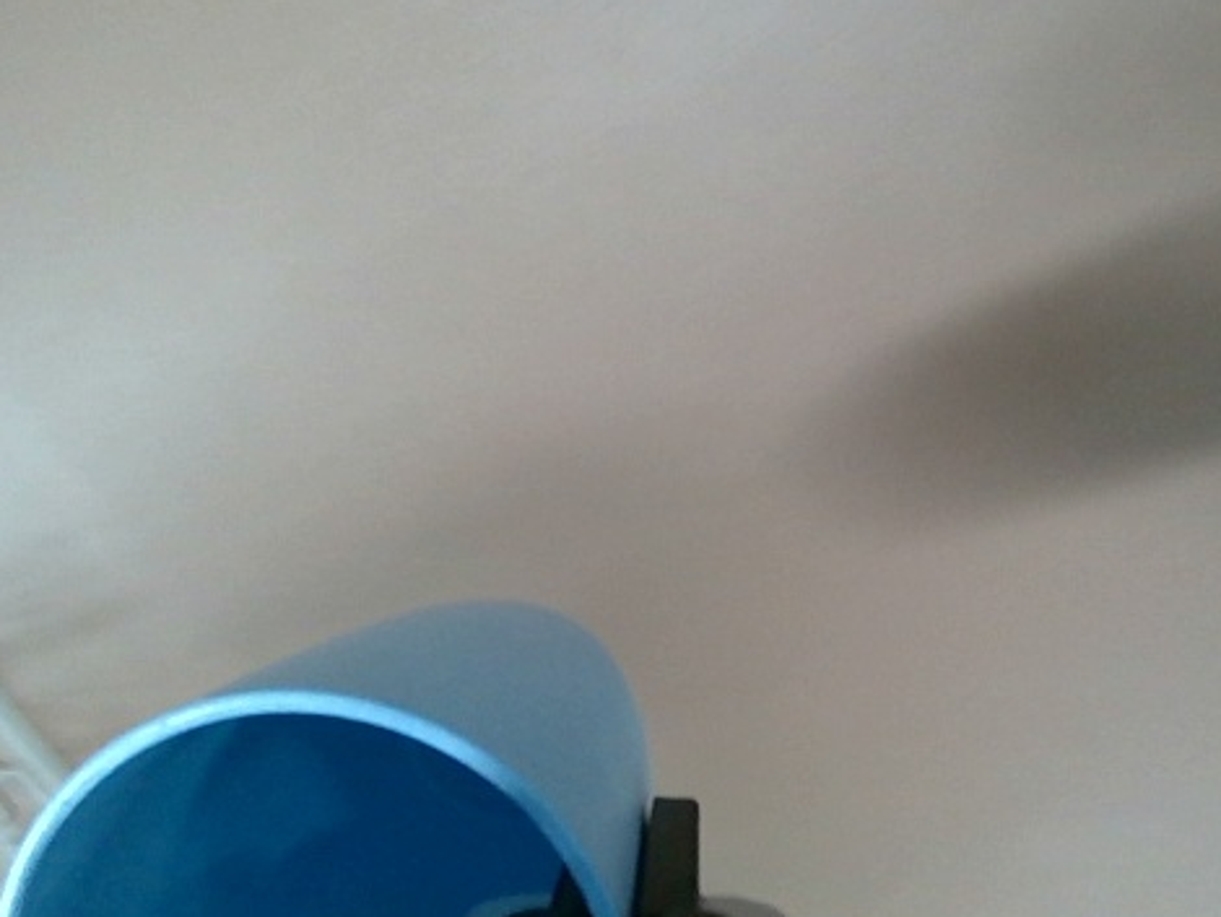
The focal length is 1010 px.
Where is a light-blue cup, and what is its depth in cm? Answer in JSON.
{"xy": [403, 780], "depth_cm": 19.4}
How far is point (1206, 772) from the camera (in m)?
0.411
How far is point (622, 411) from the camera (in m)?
0.416
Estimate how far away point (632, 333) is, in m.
0.396
